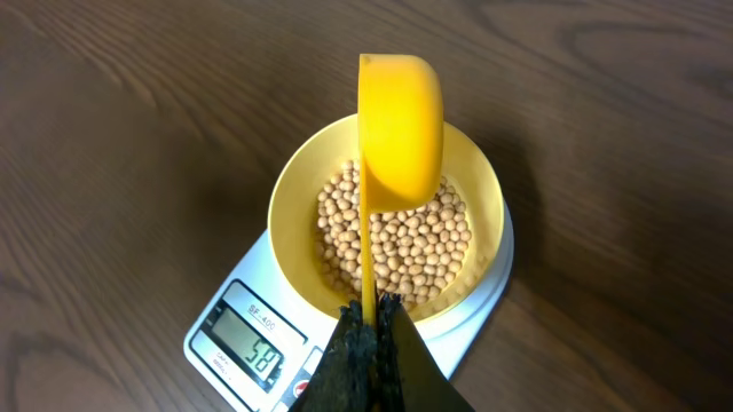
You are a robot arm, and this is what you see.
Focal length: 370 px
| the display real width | 2 centimeters |
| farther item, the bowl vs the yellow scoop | the bowl |
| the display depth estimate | 23 centimeters |
